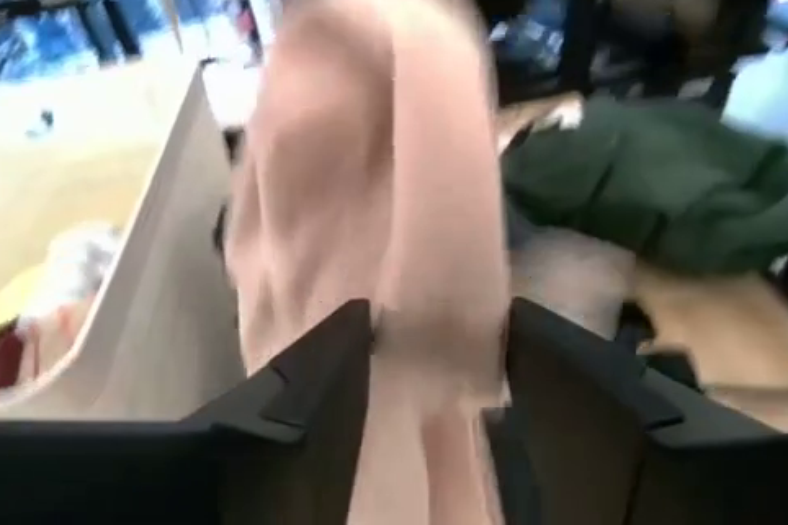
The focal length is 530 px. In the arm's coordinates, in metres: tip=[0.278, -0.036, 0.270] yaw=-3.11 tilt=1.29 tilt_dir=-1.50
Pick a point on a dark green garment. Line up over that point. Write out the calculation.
Dark green garment: pixel (671, 183)
Where the gripper would land: (428, 328)
Offset right in the image ~ 0.198 m
Offset up in the image ~ 0.286 m
Image right, in the arm's axes = (cos(yaw), sin(yaw)) = (cos(-3.11), sin(-3.11)) = (-1.000, -0.032)
Image up, in the arm's axes = (-sin(yaw), cos(yaw)) = (0.032, -1.000)
Move = offset right * image right + offset up * image up = 0.198 * (-1.000, -0.032) + 0.286 * (0.032, -1.000) = (-0.189, -0.292) m
Goal = tip + move = (0.278, -0.036) + (-0.189, -0.292) = (0.089, -0.328) m
Distance to move = sqrt((-0.189)**2 + (-0.292)**2) = 0.348 m
Lined up before the move (within 0.02 m)? 0.348 >= 0.02, so no
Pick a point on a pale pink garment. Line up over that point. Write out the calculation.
Pale pink garment: pixel (365, 219)
Where the gripper would land: (428, 328)
Offset right in the image ~ -0.011 m
Offset up in the image ~ 0.026 m
Image right, in the arm's axes = (cos(yaw), sin(yaw)) = (cos(-3.11), sin(-3.11)) = (-1.000, -0.032)
Image up, in the arm's axes = (-sin(yaw), cos(yaw)) = (0.032, -1.000)
Move = offset right * image right + offset up * image up = -0.011 * (-1.000, -0.032) + 0.026 * (0.032, -1.000) = (0.012, -0.026) m
Goal = tip + move = (0.278, -0.036) + (0.012, -0.026) = (0.290, -0.062) m
Distance to move = sqrt(0.012**2 + (-0.026)**2) = 0.029 m
Lined up before the move (within 0.02 m)? 0.029 >= 0.02, so no
